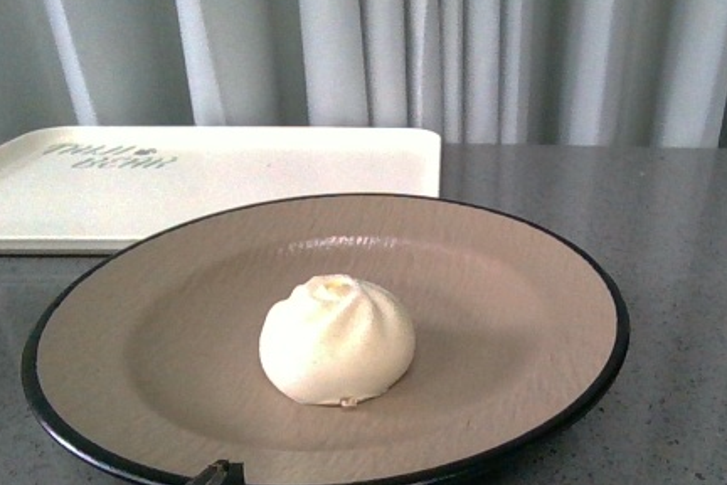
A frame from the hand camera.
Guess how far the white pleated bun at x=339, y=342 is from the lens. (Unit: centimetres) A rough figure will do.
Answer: 24cm.
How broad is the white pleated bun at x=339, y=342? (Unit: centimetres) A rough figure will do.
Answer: 6cm.
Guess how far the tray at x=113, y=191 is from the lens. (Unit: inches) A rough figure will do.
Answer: 21in.
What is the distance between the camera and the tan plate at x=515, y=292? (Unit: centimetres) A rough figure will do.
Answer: 30cm.
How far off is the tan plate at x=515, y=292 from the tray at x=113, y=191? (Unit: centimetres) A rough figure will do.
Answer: 38cm.
